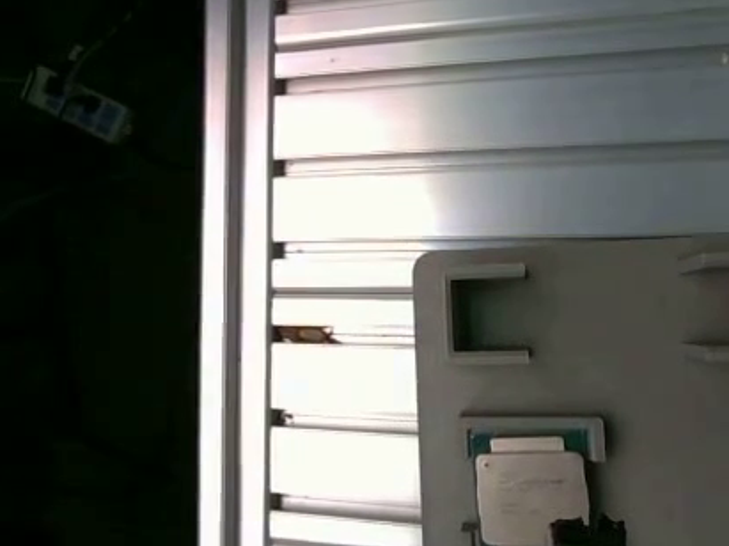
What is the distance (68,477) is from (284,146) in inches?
47.77

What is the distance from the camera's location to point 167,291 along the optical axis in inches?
50.37

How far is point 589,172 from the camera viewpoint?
0.304 meters

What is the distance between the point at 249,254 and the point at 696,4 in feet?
0.706

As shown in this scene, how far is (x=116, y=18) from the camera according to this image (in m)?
1.341

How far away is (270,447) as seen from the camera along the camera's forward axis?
0.323 meters

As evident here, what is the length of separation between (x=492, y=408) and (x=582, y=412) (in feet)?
0.118

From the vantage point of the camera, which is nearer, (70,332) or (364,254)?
(364,254)

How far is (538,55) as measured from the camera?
0.310 metres

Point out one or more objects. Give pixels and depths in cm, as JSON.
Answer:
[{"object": "table", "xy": [540, 179], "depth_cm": 30.7}]

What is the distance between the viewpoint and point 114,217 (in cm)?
131.7

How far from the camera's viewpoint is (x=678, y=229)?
0.297m

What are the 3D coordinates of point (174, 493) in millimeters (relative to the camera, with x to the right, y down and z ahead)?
(-347, 403, 1253)

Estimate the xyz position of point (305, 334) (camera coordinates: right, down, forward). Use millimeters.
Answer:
(-27, 28, 322)

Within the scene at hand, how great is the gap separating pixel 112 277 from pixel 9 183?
33.0cm

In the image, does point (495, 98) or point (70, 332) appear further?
point (70, 332)

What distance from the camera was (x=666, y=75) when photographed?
299mm
